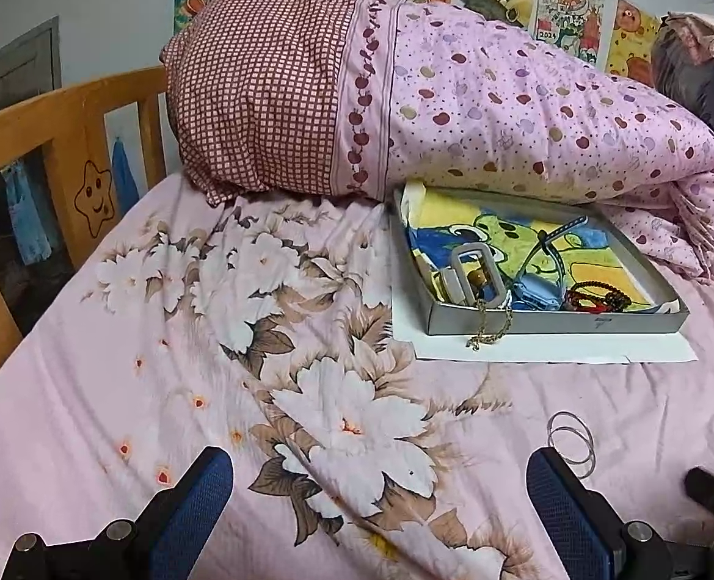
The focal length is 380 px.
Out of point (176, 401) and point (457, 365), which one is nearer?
point (176, 401)

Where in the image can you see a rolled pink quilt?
[496,107]

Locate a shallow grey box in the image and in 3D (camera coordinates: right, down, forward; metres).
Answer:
(557, 320), at (0.184, 0.023, 0.309)

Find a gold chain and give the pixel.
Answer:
(490,326)

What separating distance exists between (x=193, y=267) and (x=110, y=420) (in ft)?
0.544

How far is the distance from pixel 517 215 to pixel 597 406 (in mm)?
328

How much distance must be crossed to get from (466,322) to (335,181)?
26.3 centimetres

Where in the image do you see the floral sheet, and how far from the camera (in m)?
[252, 333], 0.299 m

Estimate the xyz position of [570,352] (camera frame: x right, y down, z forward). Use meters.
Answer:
(0.198, 0.053, 0.306)

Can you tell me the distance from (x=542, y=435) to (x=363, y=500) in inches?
5.61

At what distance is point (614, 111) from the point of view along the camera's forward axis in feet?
1.273

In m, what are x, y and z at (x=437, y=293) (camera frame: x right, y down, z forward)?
(0.065, 0.002, 0.303)

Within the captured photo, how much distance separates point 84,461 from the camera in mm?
174

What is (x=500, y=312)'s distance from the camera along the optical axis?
300 millimetres

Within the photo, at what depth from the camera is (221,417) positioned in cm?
22.7

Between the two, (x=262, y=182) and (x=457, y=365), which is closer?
(x=457, y=365)

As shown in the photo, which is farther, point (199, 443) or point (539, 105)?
point (539, 105)

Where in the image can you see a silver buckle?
(472, 271)

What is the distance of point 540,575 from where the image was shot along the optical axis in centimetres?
14.6

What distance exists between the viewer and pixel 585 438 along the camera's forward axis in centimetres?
22.9

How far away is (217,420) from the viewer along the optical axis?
226 millimetres

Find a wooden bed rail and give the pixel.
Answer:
(8, 137)

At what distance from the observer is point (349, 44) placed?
41.5 centimetres
